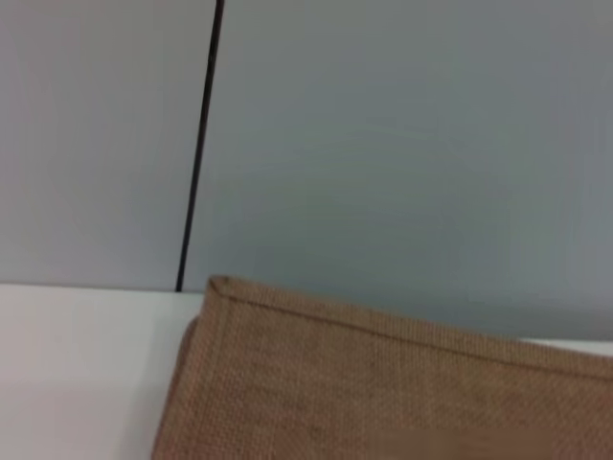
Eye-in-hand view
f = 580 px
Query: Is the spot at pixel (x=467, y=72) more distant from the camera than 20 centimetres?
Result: Yes
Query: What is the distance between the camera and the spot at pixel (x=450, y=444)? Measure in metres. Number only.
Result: 0.304
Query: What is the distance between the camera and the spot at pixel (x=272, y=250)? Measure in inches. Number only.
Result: 13.7
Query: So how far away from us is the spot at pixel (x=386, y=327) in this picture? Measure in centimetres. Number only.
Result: 35.9
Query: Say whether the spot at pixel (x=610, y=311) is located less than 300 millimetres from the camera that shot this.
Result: No
